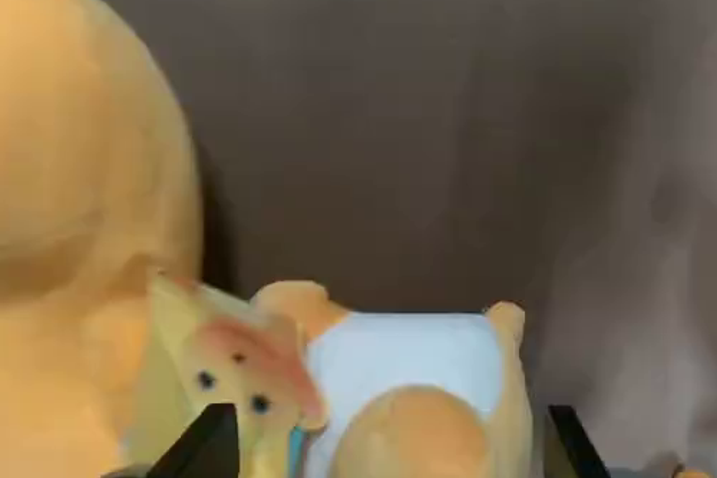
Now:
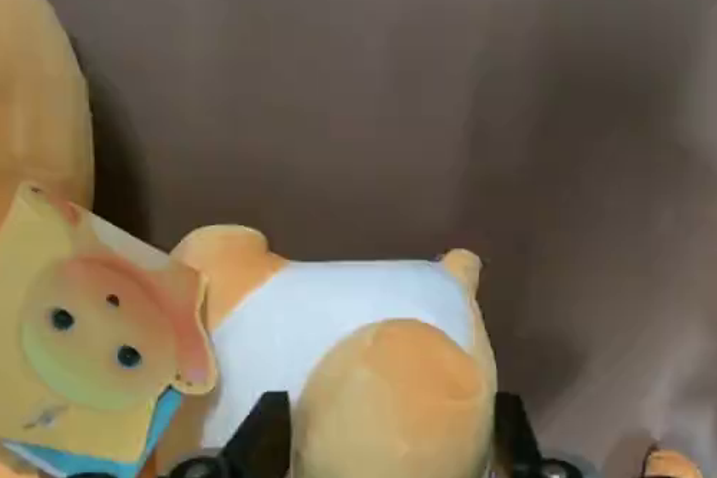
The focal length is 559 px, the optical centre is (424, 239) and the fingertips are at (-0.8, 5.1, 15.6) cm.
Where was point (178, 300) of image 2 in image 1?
[285, 350]
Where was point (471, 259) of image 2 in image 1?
[514, 310]
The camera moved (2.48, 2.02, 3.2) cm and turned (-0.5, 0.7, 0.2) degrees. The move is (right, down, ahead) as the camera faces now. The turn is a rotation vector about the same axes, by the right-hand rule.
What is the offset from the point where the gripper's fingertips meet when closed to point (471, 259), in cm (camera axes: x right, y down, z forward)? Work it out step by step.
Match in image 1: (514, 310)
Lens distortion: small
With the camera's turn undone = (514, 310) rotated by (0.5, -0.7, -0.2) degrees = (507, 305)
Disparity in y = 305 − 259 = 46 px
Pixels from centre = 305 − 239 = 66 px
Depth = (focal length × move down − pixels from centre × move ahead) / disparity = (559 × 2.02 − 66 × 3.2) / 46 = (1129.18 − 211.2) / 46 = 917.98 / 46 = 20.0 cm
Right of the camera = (x − centre x) × depth / focal length = (471 − 424) × 20.0 / 559 = 1.7 cm
Down from the camera = (y − centre y) × depth / focal length = (259 − 239) × 20.0 / 559 = 0.7 cm
From the fingertips = (right, down, depth) − fingertips = (1.7, 0.7, 20.0) − (-0.8, 5.1, 15.6) = (2.5, -4.4, 4.4) cm
Is that point where the fingertips would close? no
